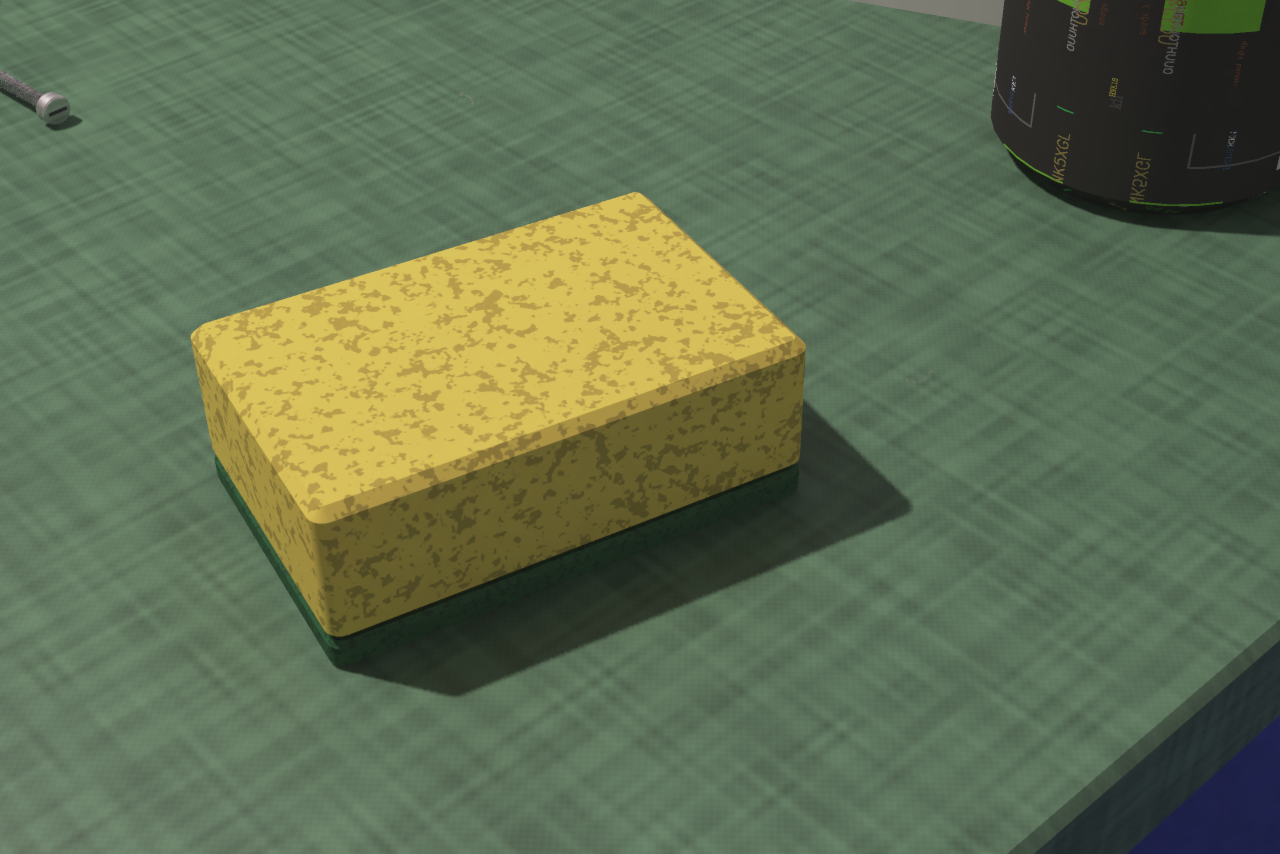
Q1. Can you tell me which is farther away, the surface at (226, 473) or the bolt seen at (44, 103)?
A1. bolt seen at (44, 103)

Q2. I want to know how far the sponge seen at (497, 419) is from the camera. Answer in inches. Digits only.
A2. 12.5

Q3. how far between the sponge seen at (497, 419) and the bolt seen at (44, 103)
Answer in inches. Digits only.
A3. 8.1

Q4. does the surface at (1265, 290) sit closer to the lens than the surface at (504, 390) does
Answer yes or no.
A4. no

